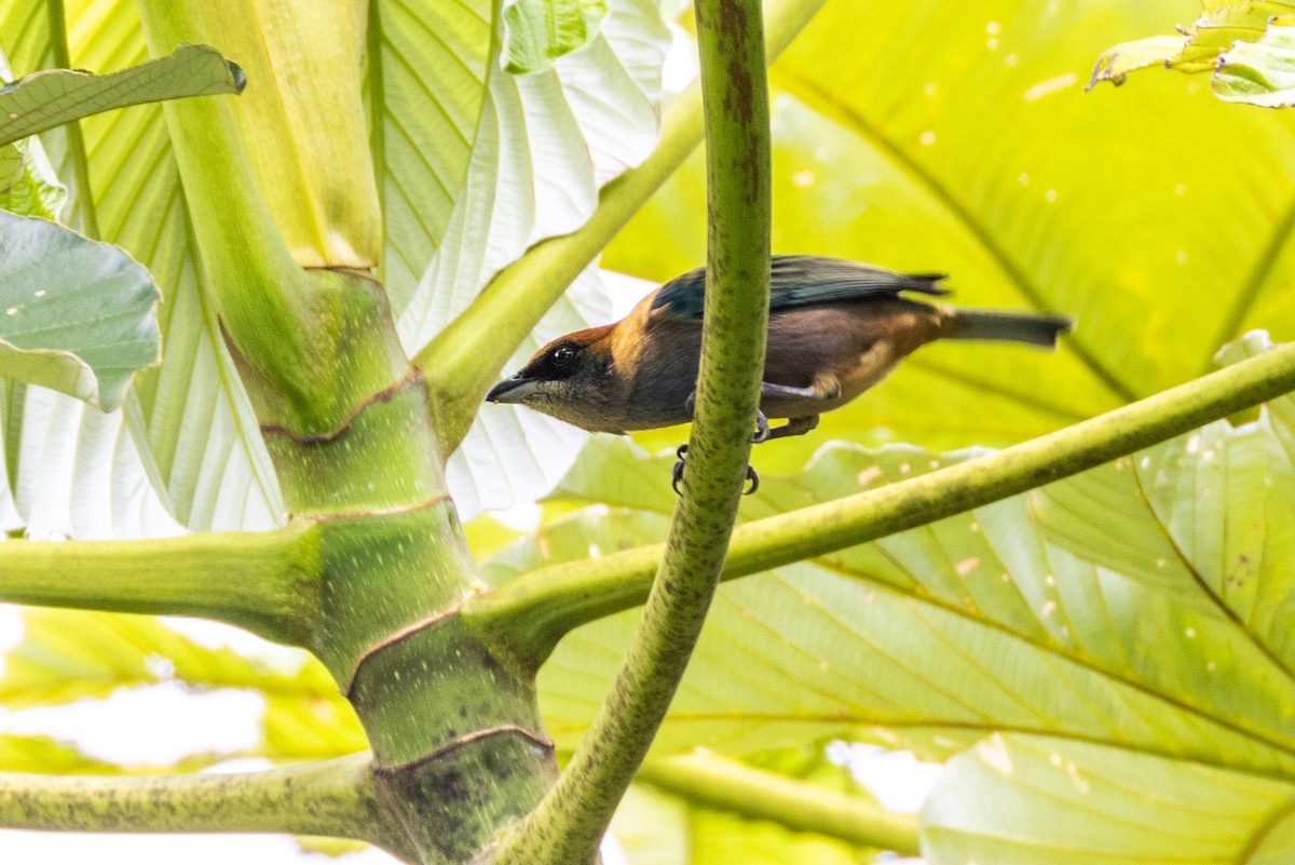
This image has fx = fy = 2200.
What is the real-world size of the bird at its longest? Tell me briefly.
Roughly 0.140 metres at its longest.
Width across the bird, please. Tell me briefly.
About 0.053 metres, judging by the image.
